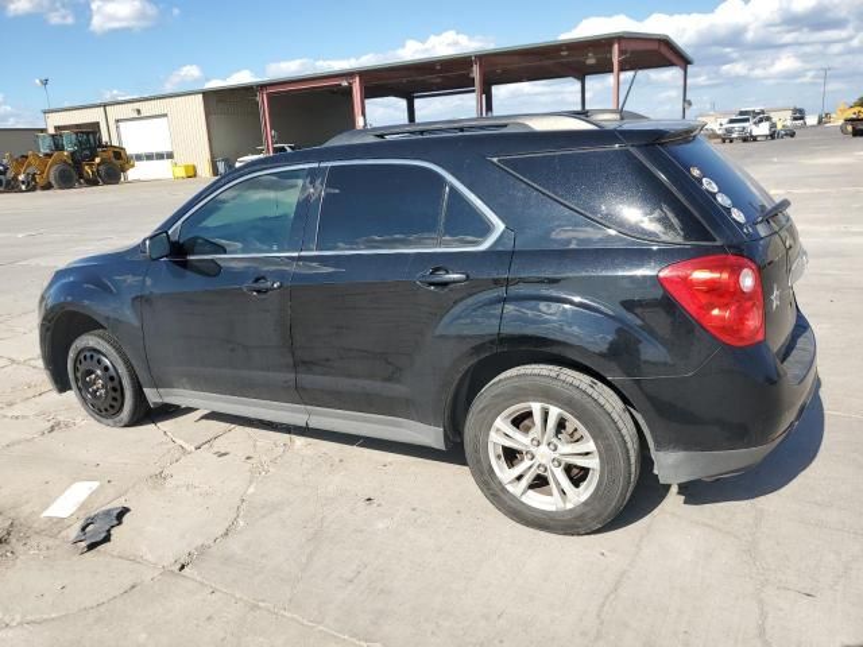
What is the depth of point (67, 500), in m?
3.73
